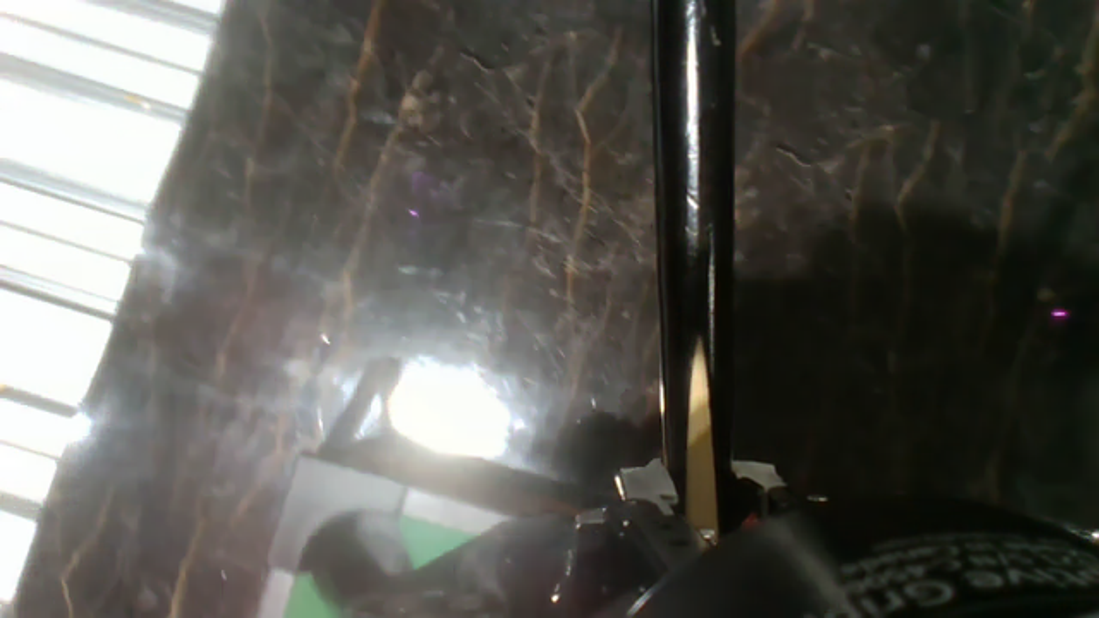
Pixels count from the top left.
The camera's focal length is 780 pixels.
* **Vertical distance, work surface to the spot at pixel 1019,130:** 0.0 cm
